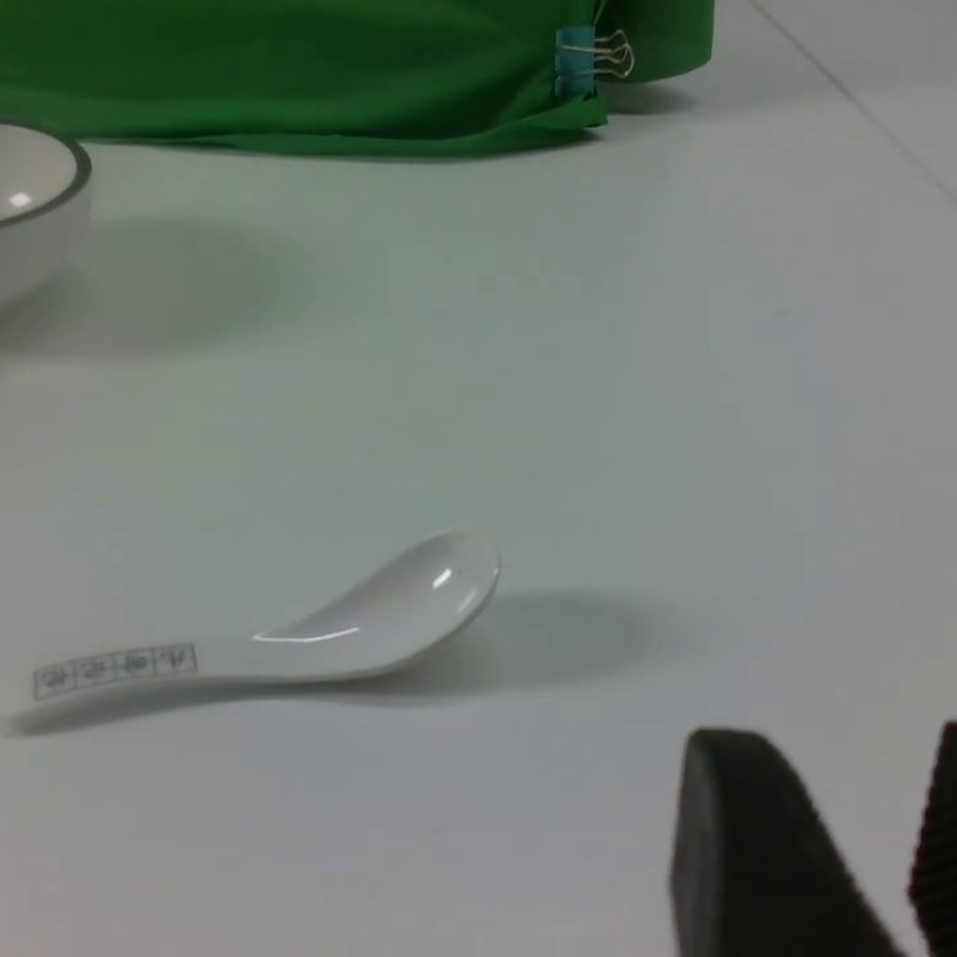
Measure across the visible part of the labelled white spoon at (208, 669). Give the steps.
Real span ≈ 12.7 cm
Endpoints: (24, 729), (499, 575)
Span in the image = sqrt((499 - 24)^2 + (729 - 575)^2) = 499 px
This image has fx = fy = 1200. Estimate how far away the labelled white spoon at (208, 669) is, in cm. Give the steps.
Distance = focal length * real span / span in the image = 1200 * 12.7 / 499 = 30.5 cm
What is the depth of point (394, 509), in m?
0.385
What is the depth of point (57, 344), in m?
0.457
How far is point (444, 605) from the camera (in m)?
0.315
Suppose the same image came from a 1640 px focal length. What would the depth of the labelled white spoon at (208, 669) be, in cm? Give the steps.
Distance = focal length * real span / span in the image = 1640 * 12.7 / 499 = 41.7 cm
